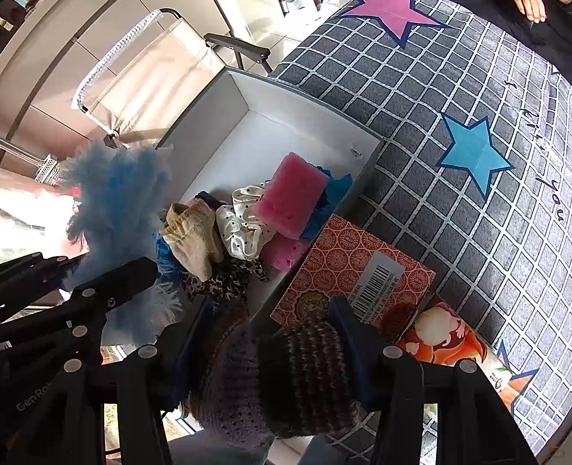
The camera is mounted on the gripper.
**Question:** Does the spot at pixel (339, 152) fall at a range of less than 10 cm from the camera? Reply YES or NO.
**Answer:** NO.

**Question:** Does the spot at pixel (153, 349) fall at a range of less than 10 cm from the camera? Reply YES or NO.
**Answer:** YES.

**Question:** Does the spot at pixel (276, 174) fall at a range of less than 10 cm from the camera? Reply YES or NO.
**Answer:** NO.

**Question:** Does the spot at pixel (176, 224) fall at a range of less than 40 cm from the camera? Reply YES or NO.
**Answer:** YES.

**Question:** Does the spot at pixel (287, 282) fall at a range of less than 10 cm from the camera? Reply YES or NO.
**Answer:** NO.

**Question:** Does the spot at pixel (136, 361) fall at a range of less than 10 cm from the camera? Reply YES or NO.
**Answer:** YES.

